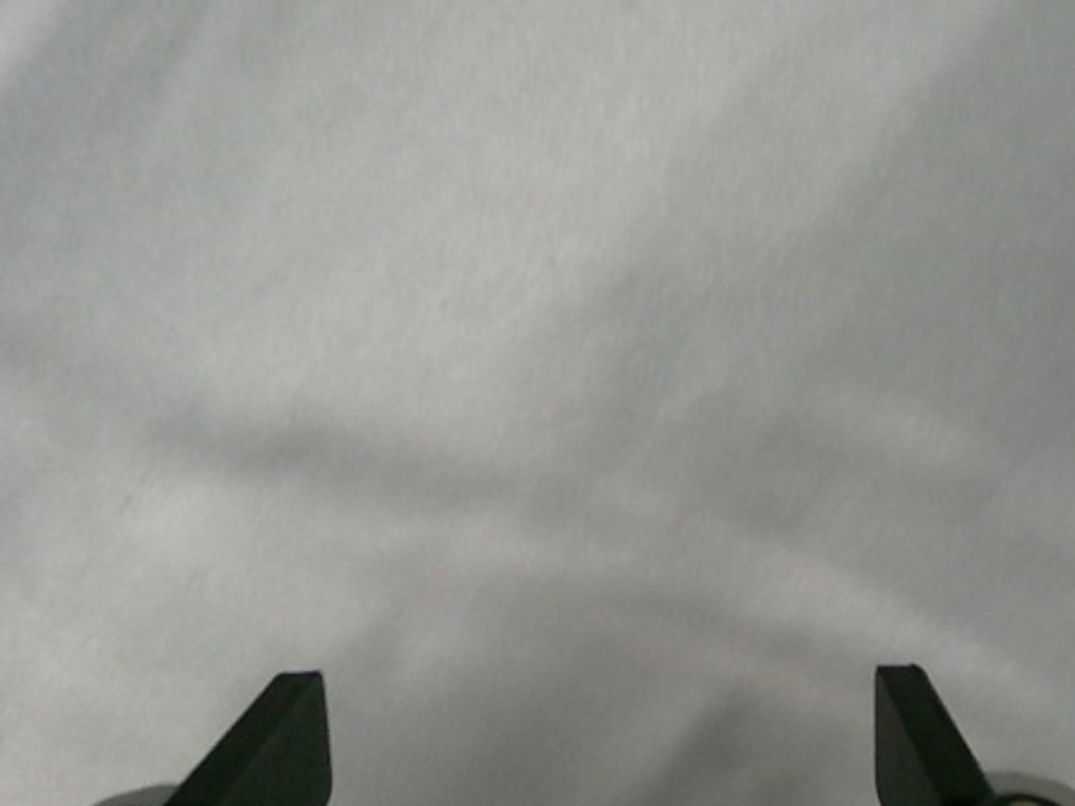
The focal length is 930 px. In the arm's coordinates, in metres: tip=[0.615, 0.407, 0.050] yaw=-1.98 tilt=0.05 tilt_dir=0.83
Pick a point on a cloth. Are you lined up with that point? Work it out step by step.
Cloth: at (592, 258)
Where the gripper would land: (628, 575)
Gap right in the image ≈ -0.007 m
Gap up in the image ≈ 0.073 m
Image right, in the arm's axes = (cos(yaw), sin(yaw)) = (cos(-1.98), sin(-1.98)) = (-0.398, -0.917)
Image up, in the arm's axes = (-sin(yaw), cos(yaw)) = (0.917, -0.398)
Move = gap right * image right + gap up * image up = -0.007 * (-0.398, -0.917) + 0.073 * (0.917, -0.398) = (0.070, -0.023) m
Target = tip + move = (0.615, 0.407) + (0.070, -0.023) = (0.685, 0.384) m
Distance to move = sqrt(0.070^2 + (-0.023)^2) = 0.074 m
Lined up (within 0.02 m)? 0.074 >= 0.02, so no
